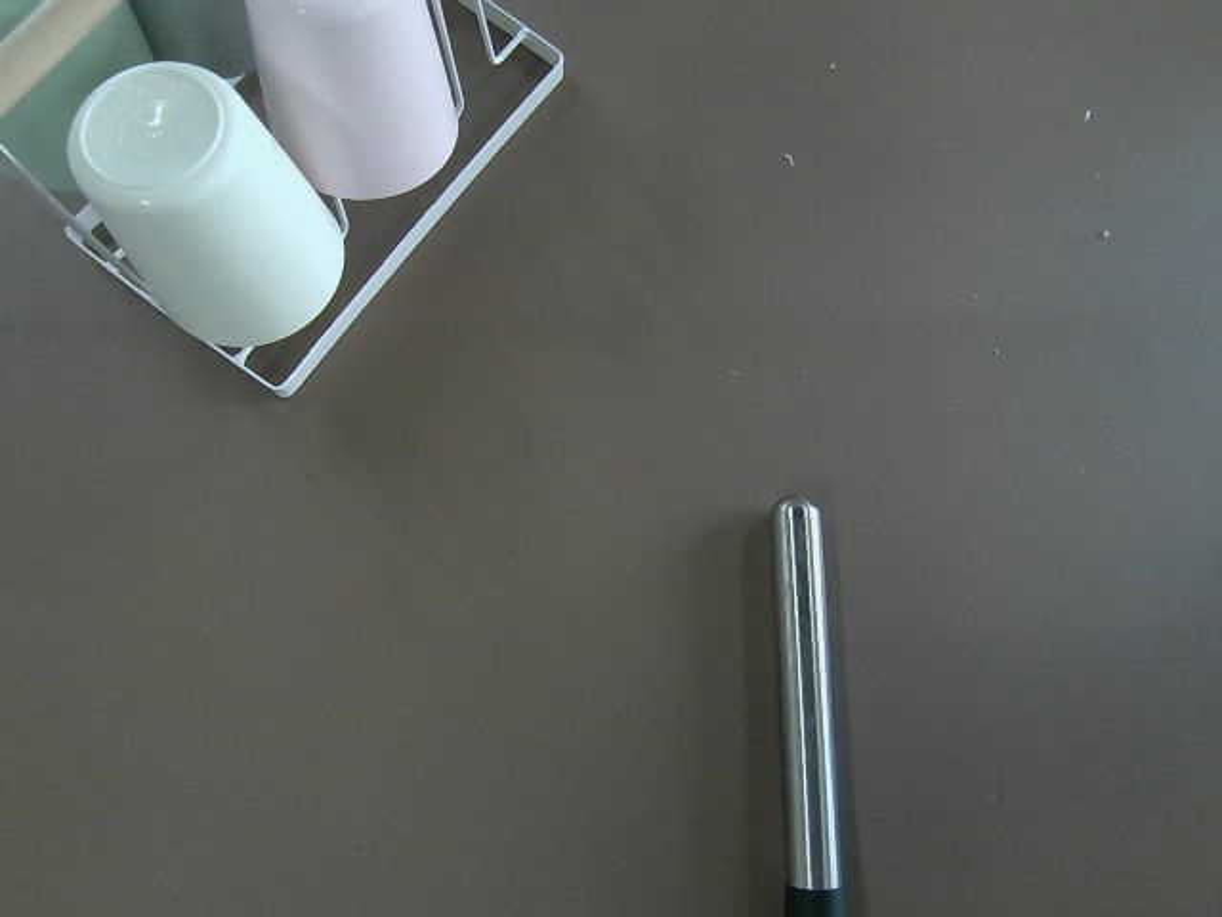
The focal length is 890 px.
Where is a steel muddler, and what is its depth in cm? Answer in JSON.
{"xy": [802, 705], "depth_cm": 40.2}
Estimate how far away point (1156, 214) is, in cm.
48.6
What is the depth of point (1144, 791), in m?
0.42
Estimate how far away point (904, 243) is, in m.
0.47
